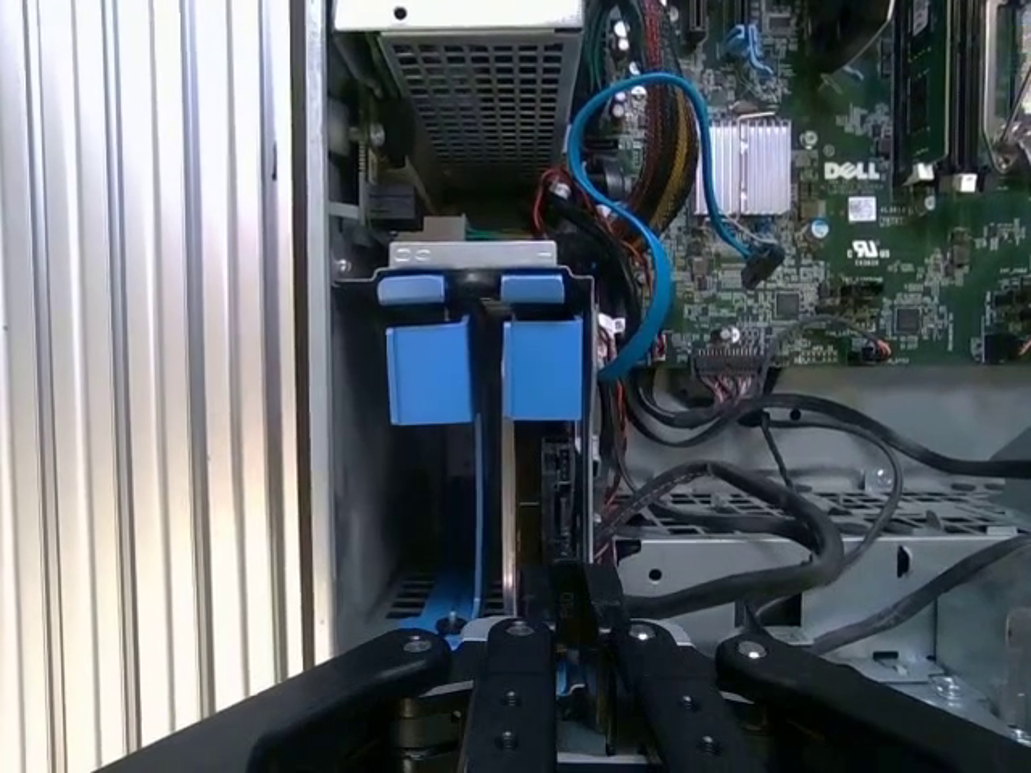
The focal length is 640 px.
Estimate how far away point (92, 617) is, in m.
0.335
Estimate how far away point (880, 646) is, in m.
0.225
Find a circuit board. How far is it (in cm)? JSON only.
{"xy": [939, 256], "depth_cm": 30.0}
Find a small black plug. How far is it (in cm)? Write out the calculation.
Location: (764, 261)
Edge pixels: (743, 281), (778, 245)
Apparent span = √((778 - 743)² + (281 - 245)²) = 50 px
Physical span ≈ 2.3 cm
Depth = focal length · physical span / apparent span = 640 · 2.3 / 50 = 29.4 cm
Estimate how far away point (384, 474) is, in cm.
22.9
